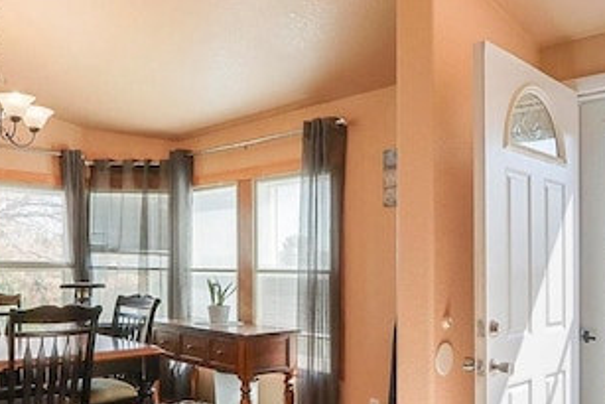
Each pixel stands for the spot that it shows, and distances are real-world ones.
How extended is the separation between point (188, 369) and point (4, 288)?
1593 millimetres

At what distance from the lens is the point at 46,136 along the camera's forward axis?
4966 millimetres

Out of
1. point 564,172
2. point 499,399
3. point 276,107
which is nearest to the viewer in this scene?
point 499,399

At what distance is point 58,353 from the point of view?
2885mm

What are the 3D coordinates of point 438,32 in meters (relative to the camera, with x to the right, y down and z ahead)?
(0.50, -0.63, 2.44)

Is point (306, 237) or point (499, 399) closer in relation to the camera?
point (499, 399)

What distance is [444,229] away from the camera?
7.95 feet

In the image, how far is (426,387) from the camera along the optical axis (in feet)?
7.57

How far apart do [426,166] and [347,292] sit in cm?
167

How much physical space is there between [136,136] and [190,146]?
52cm

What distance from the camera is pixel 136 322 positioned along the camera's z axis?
4040mm

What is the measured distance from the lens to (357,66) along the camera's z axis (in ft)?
11.7

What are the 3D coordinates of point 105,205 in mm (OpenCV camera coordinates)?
(-1681, 42, 5077)

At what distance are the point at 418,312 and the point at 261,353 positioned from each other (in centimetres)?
172

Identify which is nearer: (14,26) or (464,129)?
(464,129)

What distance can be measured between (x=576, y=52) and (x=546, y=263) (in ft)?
3.39

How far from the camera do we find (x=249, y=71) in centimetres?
380

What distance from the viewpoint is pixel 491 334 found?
2.19 meters

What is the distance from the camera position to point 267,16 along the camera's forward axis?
123 inches

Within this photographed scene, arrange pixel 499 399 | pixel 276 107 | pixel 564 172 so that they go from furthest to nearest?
1. pixel 276 107
2. pixel 564 172
3. pixel 499 399

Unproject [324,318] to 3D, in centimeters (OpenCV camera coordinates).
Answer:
(13, 76, 387)

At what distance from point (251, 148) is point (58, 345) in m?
2.21
